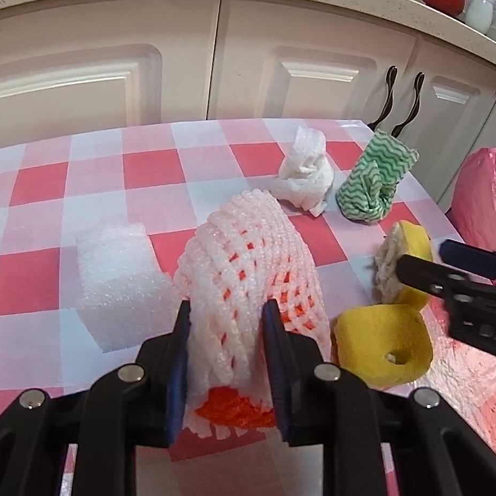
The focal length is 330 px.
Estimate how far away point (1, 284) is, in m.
0.20
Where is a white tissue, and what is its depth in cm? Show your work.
Position in the image: (304, 183)
Endpoints: (294, 205), (325, 137)
Apparent size = √((325 − 294)² + (205 − 137)²) = 75 px
Real size ≈ 6.4 cm
Depth = focal length × real size / apparent size = 330 × 6.4 / 75 = 28.2 cm
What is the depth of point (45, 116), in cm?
32.5
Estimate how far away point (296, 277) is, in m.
0.13
